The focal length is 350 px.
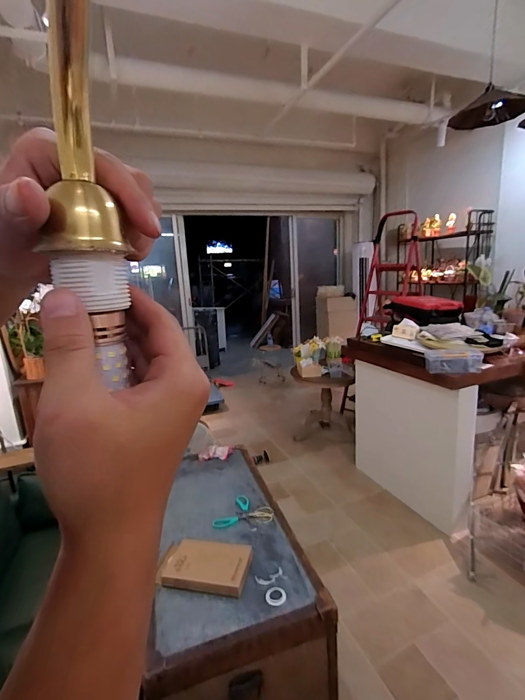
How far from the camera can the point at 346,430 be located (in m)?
2.778

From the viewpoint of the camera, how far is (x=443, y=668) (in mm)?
1206

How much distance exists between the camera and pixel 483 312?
2113 mm

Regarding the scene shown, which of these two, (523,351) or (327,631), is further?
(523,351)

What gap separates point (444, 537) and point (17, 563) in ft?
6.035

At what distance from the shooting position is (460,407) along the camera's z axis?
1925 mm

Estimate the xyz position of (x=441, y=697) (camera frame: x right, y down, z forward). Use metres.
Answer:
(0.571, 1.105, 1.124)

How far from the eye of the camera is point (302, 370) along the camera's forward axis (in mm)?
2681

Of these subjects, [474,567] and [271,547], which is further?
[474,567]

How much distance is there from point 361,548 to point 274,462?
0.993 meters

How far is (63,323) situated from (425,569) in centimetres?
192.4

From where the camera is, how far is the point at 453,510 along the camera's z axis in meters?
1.792

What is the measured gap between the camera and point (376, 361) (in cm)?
205.3

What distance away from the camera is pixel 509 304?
241.5cm

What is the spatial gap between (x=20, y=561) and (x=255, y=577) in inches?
35.86

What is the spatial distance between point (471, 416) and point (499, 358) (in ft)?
1.107

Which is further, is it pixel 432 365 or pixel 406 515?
pixel 406 515

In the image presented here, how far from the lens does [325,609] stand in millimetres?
916

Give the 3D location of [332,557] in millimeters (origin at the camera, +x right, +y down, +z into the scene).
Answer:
(339, 1007, 1708)

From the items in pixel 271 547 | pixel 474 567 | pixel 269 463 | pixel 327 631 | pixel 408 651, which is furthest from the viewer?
pixel 269 463

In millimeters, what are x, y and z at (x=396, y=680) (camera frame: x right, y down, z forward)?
(447, 1099, 1173)

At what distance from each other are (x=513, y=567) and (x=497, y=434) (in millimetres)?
683

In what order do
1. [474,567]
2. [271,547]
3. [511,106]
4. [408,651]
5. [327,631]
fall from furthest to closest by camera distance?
[511,106] > [474,567] > [408,651] > [271,547] > [327,631]
